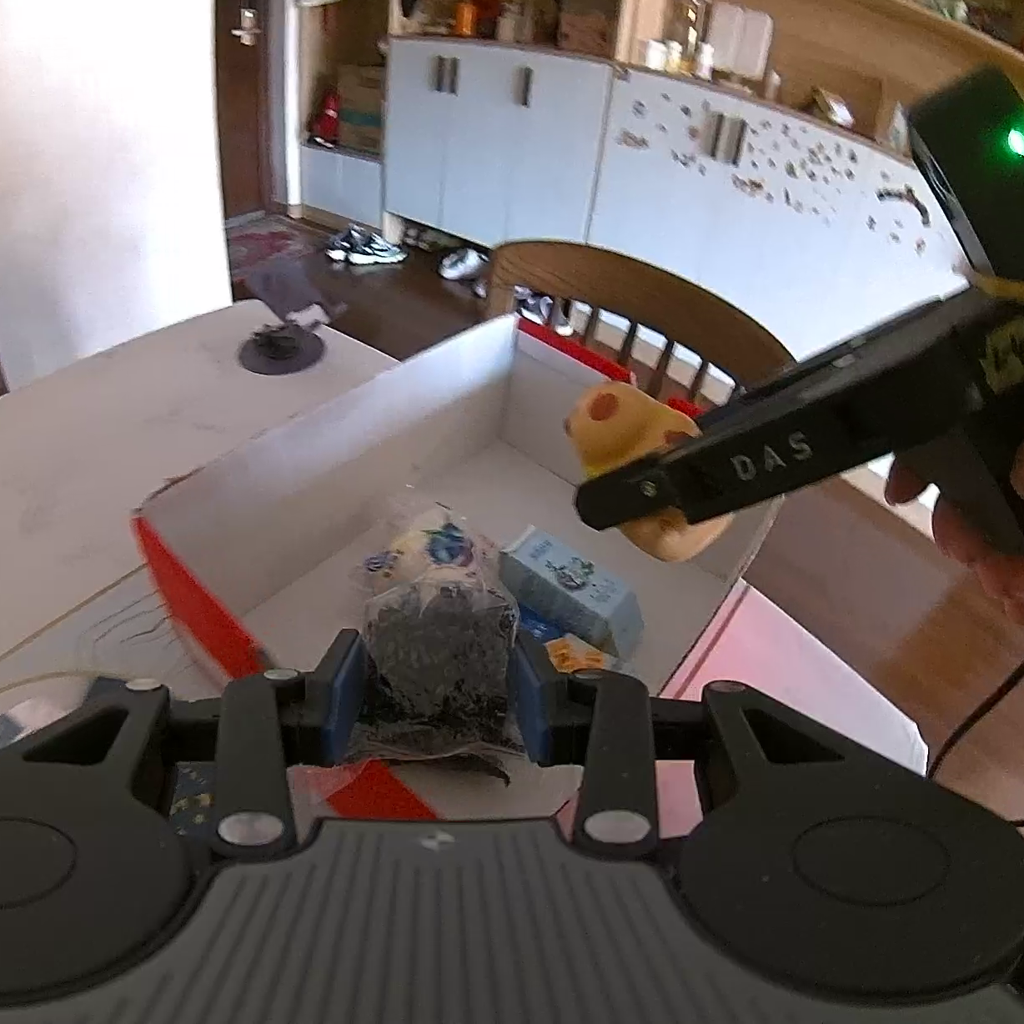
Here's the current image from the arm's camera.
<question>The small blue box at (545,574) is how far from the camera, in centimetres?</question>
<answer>approx. 34.4 centimetres</answer>
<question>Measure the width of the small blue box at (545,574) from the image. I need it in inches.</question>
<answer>approx. 1.6 inches</answer>
